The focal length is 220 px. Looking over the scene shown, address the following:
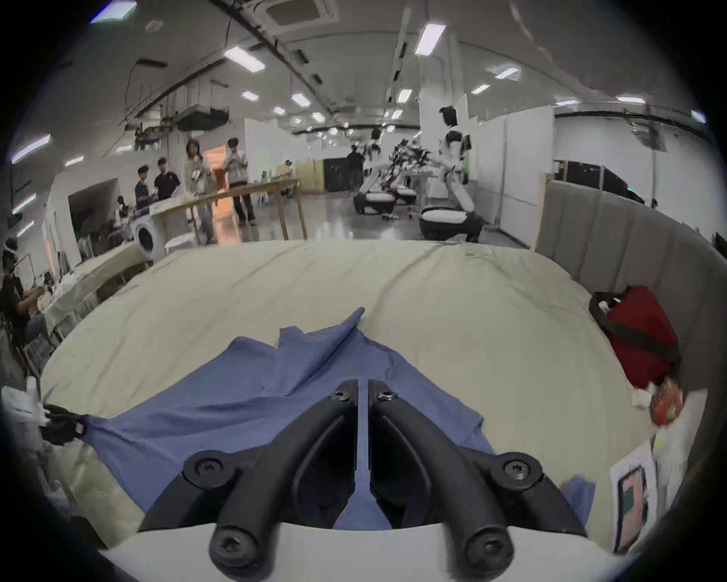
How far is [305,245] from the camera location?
850mm

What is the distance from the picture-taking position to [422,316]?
0.432 meters

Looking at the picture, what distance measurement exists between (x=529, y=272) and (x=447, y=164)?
1.709 m

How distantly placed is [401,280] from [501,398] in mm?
381

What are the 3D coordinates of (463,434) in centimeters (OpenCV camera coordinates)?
(12.2, 17.4, 20.6)

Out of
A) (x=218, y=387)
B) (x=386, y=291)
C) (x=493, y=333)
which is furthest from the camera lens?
(x=386, y=291)

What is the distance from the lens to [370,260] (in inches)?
27.11

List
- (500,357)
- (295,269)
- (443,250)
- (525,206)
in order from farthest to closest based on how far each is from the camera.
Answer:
(525,206)
(443,250)
(295,269)
(500,357)

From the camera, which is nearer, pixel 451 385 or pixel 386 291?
pixel 451 385

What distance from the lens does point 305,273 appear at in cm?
61.9

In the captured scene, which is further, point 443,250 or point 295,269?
point 443,250

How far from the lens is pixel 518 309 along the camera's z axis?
0.431 m

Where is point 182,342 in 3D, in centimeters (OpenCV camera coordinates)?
(-39.4, 11.2, 35.2)

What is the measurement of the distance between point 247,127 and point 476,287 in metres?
7.613

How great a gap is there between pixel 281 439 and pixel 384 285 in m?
0.493

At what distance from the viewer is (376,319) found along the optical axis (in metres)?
0.426

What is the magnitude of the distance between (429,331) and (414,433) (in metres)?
0.334

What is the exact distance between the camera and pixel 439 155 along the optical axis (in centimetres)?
179.1

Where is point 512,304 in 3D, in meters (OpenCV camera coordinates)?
(0.366, 0.033, 0.448)

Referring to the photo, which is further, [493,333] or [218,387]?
[493,333]

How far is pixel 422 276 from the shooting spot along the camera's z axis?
1.919 ft

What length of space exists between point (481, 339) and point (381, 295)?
0.245m

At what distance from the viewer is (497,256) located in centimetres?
72.5
